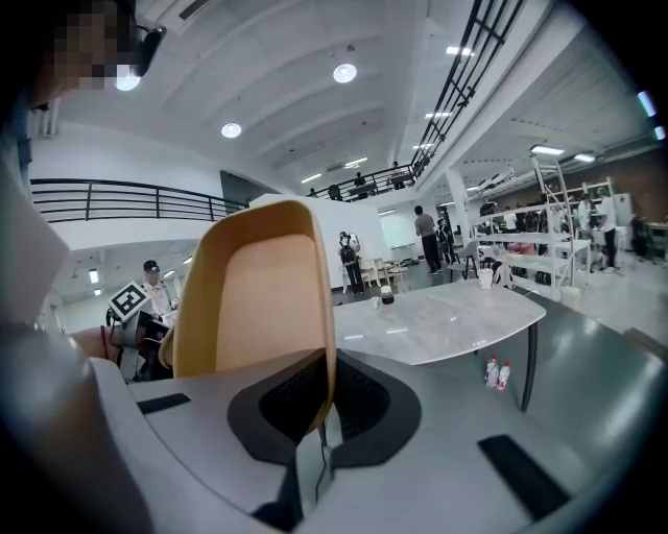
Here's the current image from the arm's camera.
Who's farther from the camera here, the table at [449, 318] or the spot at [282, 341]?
The table at [449, 318].

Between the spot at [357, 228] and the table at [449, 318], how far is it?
3.92m.

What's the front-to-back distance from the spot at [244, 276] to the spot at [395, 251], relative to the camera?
5.37m.

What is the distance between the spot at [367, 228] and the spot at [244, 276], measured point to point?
4.34m.

